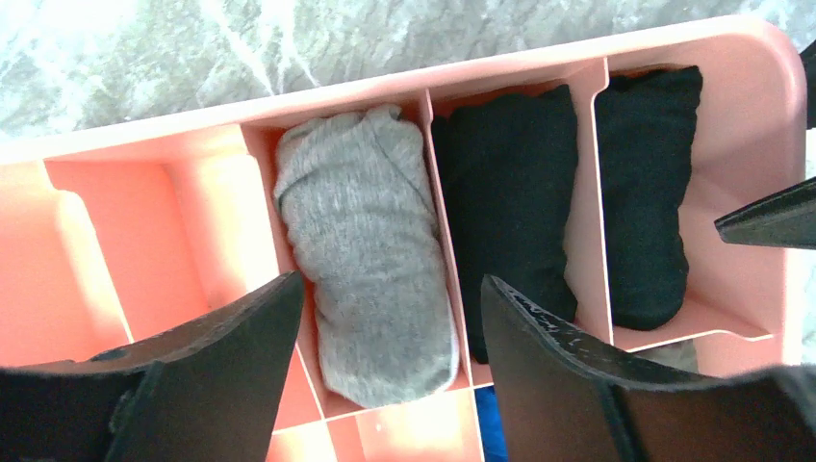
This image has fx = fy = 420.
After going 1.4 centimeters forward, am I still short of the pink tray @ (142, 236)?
yes
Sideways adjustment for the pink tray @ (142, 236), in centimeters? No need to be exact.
Approximately 11 centimeters left.
